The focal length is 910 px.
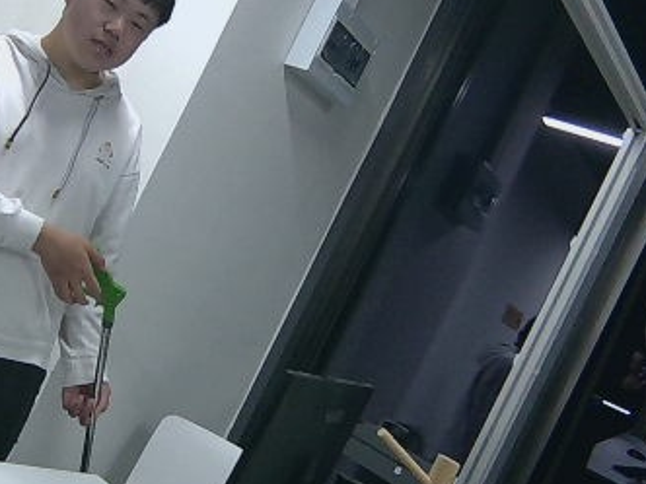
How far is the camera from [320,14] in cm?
264.2

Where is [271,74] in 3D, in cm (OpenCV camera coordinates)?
(-14.7, -47.6, 258.3)

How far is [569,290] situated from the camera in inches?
57.51

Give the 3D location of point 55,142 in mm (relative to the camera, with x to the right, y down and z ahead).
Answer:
(-488, -183, 1616)

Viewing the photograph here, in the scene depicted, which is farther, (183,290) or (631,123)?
(183,290)

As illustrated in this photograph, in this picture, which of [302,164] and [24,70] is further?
[302,164]

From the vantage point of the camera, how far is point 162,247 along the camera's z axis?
94.84 inches

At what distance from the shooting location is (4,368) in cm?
164.9

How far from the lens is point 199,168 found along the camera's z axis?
8.010 feet

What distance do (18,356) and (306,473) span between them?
690 millimetres

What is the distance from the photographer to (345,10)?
2.665 m

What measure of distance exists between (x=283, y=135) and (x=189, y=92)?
450 mm

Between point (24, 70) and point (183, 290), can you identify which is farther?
point (183, 290)

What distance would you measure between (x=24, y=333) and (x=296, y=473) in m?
0.702

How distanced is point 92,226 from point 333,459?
683 millimetres

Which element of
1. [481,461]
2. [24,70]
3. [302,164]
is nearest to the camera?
[481,461]

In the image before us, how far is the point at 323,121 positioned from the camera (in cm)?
288.2

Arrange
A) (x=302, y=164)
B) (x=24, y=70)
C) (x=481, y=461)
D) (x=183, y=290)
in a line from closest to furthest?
(x=481, y=461) → (x=24, y=70) → (x=183, y=290) → (x=302, y=164)

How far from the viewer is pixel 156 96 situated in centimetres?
236.3

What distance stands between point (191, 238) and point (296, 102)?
0.547 m

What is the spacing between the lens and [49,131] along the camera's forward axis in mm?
1609

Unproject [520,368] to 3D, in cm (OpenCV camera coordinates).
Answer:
(30.3, 19.6, 145.1)

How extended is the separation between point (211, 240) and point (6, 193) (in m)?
1.051
